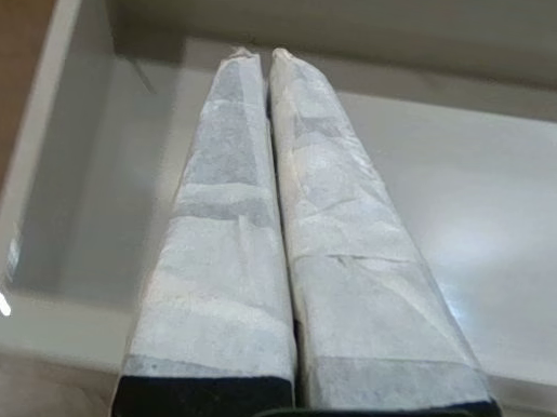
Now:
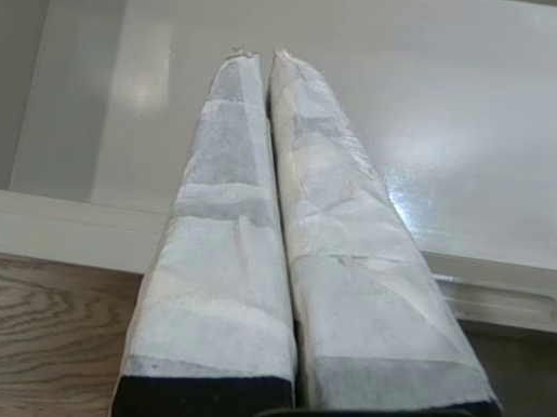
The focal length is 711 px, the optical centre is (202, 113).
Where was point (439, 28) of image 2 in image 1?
[464, 147]
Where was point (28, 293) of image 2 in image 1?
[70, 393]
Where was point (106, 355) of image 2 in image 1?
out of view
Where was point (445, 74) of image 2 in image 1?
[470, 190]
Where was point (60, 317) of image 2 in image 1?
out of view
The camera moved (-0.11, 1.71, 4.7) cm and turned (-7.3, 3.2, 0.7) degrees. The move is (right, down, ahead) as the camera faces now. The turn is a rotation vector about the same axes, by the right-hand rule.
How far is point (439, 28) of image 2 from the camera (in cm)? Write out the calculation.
In image 1: (464, 147)
Lens distortion: small
With the camera's turn undone = (464, 147) rotated by (7.3, -3.2, -0.7) degrees = (420, 54)
Parallax in y = 54 - 28 = 26 px
Pixels from centre = 54 - 113 = -59 px
Depth = (focal length × move down - pixels from centre × move ahead) / parallax = (711 × 1.71 - (-59) × 4.7) / 26 = (1215.81 - (-277.3)) / 26 = 1493.11 / 26 = 57.4 cm
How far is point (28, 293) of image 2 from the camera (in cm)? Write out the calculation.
In image 1: (70, 393)
Lens distortion: small
With the camera's turn undone = (70, 393) rotated by (7.3, -3.2, -0.7) degrees = (37, 297)
Parallax in x = 37 - 28 = 9 px, too small to triangulate
Depth ≈ 89.3 cm
